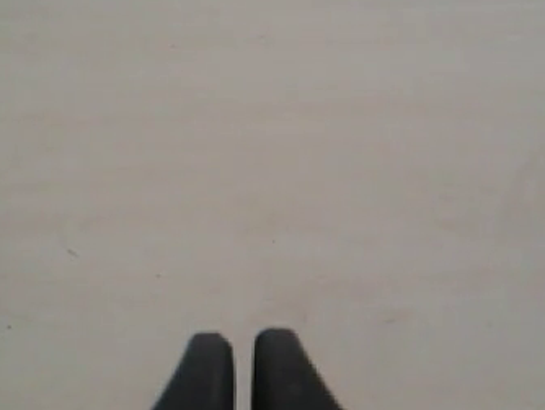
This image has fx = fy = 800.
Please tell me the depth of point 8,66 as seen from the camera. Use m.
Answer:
I'd estimate 0.519 meters.
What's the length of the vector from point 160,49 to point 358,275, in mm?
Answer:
Somewhere around 241 millimeters.
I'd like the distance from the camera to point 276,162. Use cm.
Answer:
Estimated at 42.5 centimeters.
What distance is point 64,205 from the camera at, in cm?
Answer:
Roughly 40.6 centimeters.
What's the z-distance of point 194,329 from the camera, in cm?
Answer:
It's roughly 33.9 centimeters from the lens.
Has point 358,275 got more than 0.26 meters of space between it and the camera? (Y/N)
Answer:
Y
